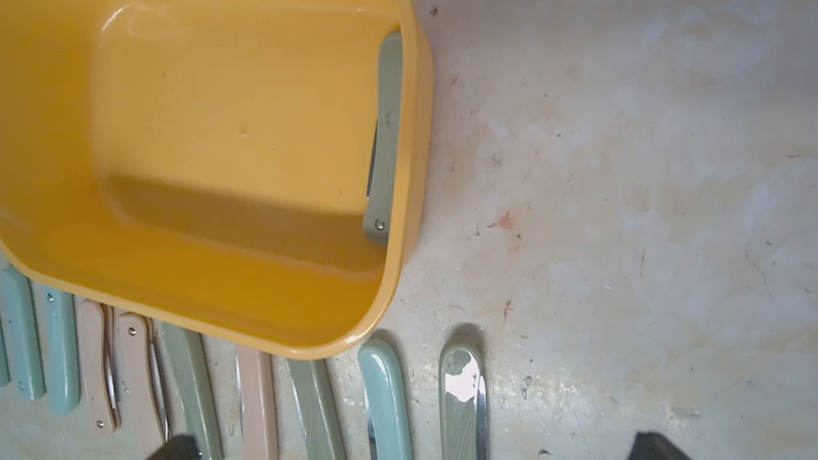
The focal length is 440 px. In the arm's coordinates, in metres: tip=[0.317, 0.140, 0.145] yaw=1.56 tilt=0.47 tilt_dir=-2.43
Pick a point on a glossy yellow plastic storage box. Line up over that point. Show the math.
Glossy yellow plastic storage box: pixel (172, 44)
Going straight down, the gripper lands at: (507, 262)
Gap right in the picture ≈ -0.196 m
Gap up in the picture ≈ 0.107 m
Picture right, in the arm's axes = (cos(yaw), sin(yaw)) = (cos(1.56), sin(1.56)) = (0.011, 1.000)
Picture up, in the arm's axes = (-sin(yaw), cos(yaw)) = (-1.000, 0.011)
Move = gap right × picture right + gap up × picture up = -0.196 × (0.011, 1.000) + 0.107 × (-1.000, 0.011) = (-0.109, -0.195) m
New position = tip + move = (0.317, 0.140) + (-0.109, -0.195) = (0.208, -0.055) m
Distance to move = √((-0.109)² + (-0.195)²) = 0.223 m
Lined up already (within 0.02 m)? 0.223 ≥ 0.02, so no
